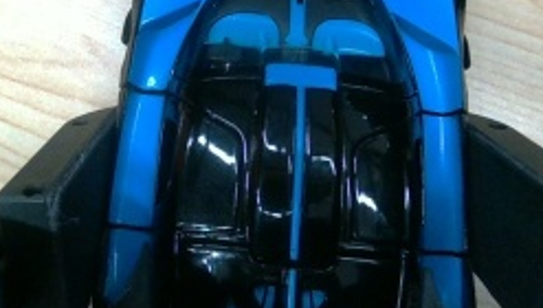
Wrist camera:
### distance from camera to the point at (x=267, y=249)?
3.0 inches

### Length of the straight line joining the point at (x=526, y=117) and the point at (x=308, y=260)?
2.8 inches

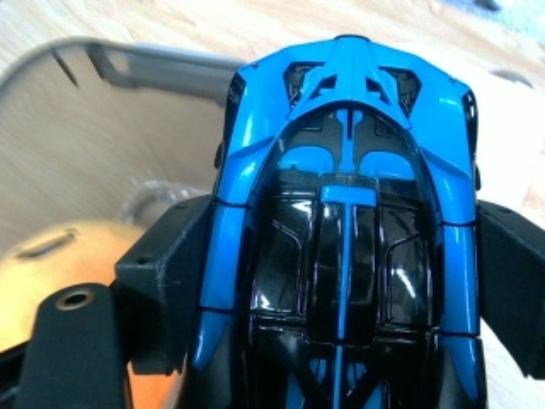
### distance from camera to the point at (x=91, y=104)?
9.8 inches

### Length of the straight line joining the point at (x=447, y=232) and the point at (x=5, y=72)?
19.1 inches

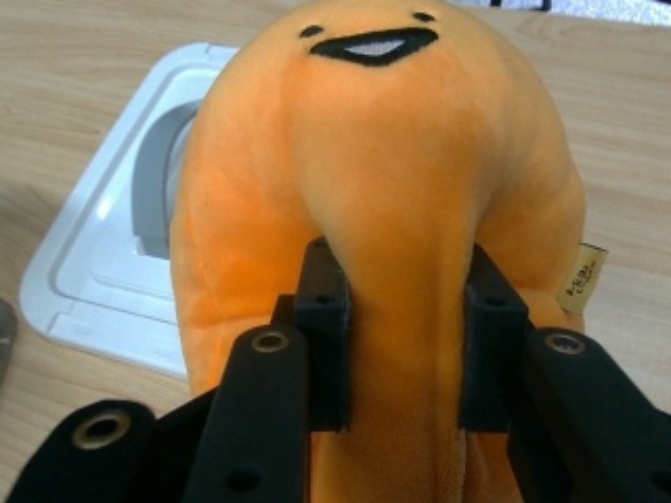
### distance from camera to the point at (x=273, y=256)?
3.9 inches

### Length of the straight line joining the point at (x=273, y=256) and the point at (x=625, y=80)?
11.8 inches

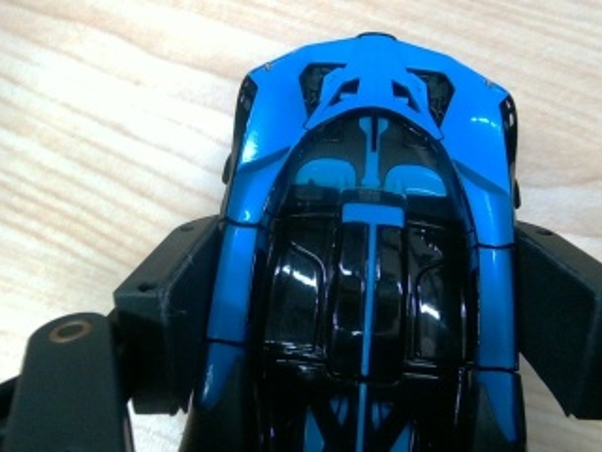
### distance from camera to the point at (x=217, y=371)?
2.9 inches

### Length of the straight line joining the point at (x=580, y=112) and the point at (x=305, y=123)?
3.7 inches

